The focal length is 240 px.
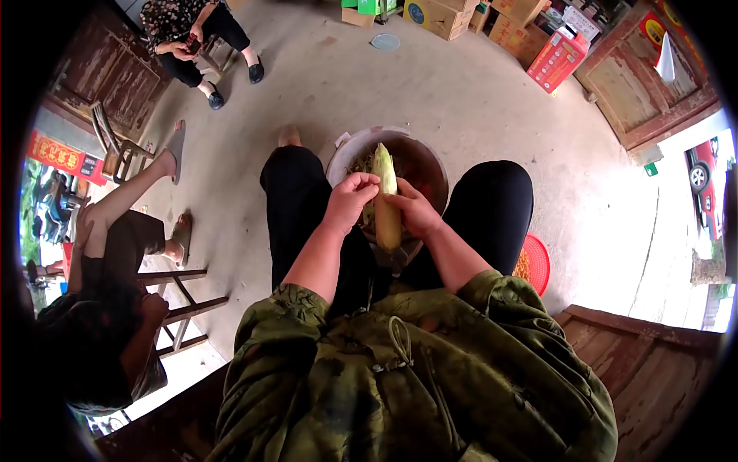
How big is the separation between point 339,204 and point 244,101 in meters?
1.059

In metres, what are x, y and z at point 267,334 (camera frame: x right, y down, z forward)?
(-0.156, 0.149, 0.270)

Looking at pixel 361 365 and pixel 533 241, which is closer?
pixel 361 365

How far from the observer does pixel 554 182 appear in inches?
38.45

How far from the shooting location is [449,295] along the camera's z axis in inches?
13.07

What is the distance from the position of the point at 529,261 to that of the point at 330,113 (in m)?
1.085

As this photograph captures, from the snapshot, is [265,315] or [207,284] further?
[207,284]

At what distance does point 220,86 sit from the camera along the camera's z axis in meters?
0.983

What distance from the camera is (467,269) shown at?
1.280 feet

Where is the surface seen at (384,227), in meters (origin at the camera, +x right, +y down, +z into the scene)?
(0.004, 0.007, 0.482)

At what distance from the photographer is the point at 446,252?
41.3cm

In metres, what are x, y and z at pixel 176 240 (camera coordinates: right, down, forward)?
(-0.999, 0.076, 0.828)

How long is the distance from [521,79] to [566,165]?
1.899 ft

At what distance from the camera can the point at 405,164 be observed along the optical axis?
2.379 feet

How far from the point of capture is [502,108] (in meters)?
1.013

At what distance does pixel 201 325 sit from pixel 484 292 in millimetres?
1211

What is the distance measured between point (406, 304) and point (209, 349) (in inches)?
43.73

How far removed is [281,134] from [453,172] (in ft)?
2.441

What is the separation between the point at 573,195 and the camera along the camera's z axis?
99.7 cm

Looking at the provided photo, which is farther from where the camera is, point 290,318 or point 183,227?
point 183,227

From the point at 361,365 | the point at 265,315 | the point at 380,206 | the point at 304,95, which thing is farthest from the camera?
the point at 304,95

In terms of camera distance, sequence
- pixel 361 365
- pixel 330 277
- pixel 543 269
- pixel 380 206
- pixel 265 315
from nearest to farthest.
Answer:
1. pixel 361 365
2. pixel 265 315
3. pixel 330 277
4. pixel 380 206
5. pixel 543 269

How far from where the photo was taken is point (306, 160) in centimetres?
48.7
